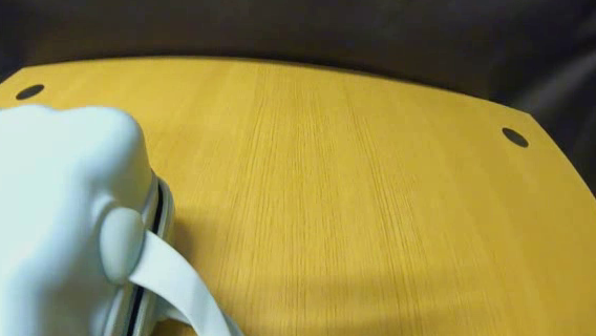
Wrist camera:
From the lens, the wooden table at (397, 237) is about 10.8 inches away.
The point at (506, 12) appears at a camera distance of 18.4 inches.
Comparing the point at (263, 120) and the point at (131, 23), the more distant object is the point at (131, 23).
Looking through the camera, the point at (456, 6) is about 18.7 inches away.
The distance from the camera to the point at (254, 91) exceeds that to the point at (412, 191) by 4.6 inches.
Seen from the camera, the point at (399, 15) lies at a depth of 19.5 inches.
